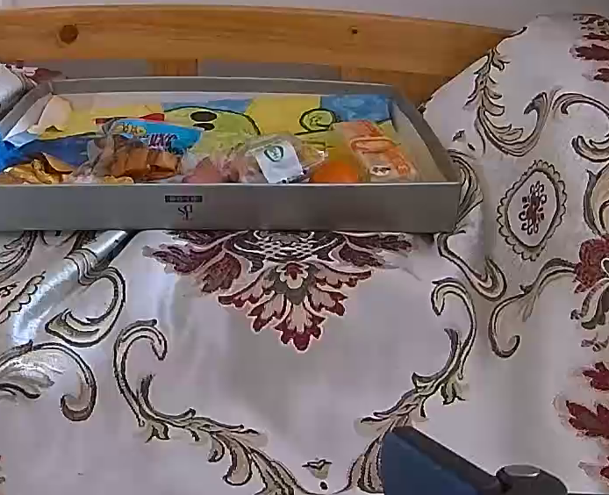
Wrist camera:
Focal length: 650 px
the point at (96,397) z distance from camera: 32.9cm
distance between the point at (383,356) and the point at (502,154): 21.0cm
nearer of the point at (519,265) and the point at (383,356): the point at (383,356)
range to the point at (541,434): 27.4cm
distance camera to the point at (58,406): 31.7cm
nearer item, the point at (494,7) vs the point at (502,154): the point at (502,154)
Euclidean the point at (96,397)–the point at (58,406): 2.1cm
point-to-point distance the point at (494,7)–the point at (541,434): 54.1cm
